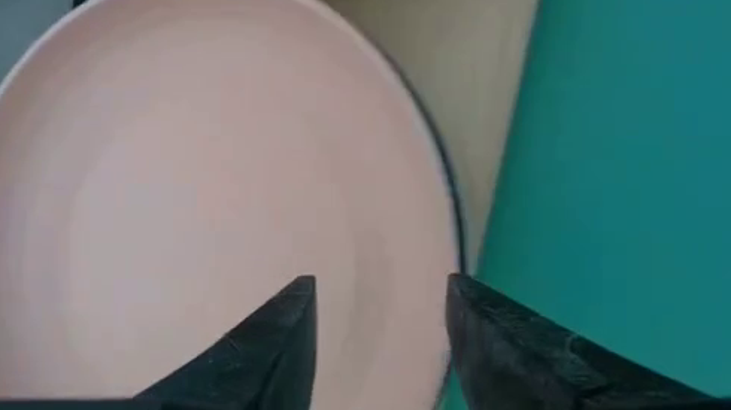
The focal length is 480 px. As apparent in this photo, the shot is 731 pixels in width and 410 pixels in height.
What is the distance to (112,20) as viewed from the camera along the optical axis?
16.6 cm

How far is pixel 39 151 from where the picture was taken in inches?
7.11

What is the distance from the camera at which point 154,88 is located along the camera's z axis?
18.3 centimetres

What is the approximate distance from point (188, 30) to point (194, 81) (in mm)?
19

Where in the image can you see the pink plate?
(193,200)

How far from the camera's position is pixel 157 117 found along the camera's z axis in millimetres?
187

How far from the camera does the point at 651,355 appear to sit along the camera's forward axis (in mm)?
183

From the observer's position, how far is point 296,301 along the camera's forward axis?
0.09 meters

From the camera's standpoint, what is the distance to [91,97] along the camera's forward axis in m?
0.18

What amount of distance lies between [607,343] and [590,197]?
57 millimetres

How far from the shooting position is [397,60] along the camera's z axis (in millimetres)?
181

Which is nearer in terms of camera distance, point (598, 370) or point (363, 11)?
point (598, 370)

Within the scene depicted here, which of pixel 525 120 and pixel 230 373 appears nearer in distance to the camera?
pixel 230 373

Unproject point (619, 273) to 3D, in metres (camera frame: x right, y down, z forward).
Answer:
(0.097, 0.026, 0.188)

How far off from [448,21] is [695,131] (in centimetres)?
10.0

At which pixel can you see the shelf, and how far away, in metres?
(506, 79), 0.170 metres

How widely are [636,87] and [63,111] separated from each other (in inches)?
8.61

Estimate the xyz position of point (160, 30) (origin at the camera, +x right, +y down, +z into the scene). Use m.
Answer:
(-0.074, -0.062, 0.170)
